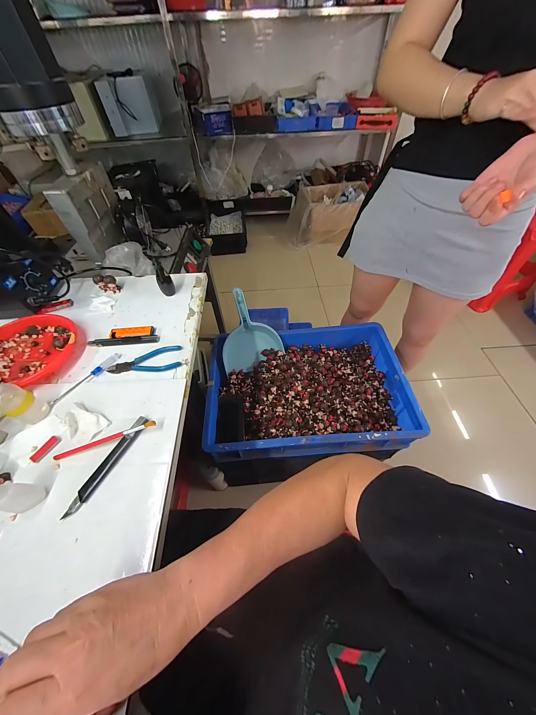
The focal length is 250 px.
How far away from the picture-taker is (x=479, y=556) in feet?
0.469

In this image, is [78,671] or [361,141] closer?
[78,671]

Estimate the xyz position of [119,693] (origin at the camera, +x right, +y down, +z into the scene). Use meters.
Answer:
(-0.105, 0.238, 0.178)

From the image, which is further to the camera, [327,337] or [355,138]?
[355,138]

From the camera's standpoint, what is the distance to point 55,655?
7.05 inches

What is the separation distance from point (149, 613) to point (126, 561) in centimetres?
13.7

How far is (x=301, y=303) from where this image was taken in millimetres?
1576

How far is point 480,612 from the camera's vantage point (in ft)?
0.434

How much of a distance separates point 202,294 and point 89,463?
378 mm

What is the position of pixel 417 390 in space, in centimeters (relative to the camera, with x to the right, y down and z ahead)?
(79.8, 17.7, 134.7)

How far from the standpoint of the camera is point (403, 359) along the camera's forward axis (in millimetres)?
992

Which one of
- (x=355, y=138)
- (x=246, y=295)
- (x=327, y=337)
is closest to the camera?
(x=327, y=337)

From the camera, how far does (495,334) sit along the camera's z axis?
1.378m

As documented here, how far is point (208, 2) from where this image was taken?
1314 millimetres

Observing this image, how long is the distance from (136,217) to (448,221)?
76.8 cm

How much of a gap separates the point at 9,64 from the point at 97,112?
5.198 ft

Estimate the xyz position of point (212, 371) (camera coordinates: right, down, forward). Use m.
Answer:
(-0.177, 0.045, 0.807)

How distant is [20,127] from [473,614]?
867 millimetres

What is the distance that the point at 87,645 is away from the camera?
7.22 inches

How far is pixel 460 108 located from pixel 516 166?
6.20 inches

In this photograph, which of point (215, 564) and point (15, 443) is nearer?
point (215, 564)

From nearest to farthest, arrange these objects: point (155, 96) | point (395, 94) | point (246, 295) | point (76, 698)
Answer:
point (76, 698) < point (395, 94) < point (246, 295) < point (155, 96)

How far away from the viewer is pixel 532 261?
4.629 feet
